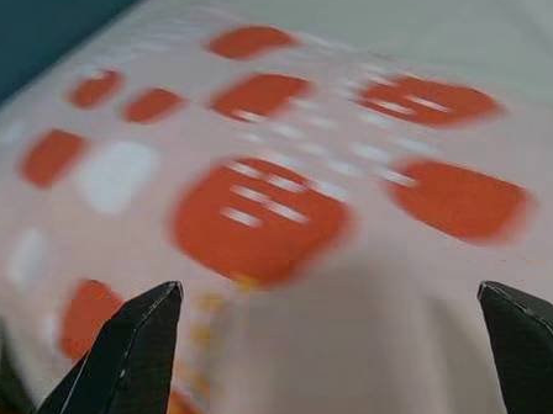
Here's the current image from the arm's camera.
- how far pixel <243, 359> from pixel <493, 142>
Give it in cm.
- approx. 13.4 centimeters
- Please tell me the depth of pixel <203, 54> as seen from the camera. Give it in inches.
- approx. 13.5 inches
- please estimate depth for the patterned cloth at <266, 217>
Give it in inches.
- approx. 8.0 inches
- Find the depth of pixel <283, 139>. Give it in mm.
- approx. 241 millimeters
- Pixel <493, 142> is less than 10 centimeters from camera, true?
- no
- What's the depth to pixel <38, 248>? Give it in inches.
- approx. 10.3 inches
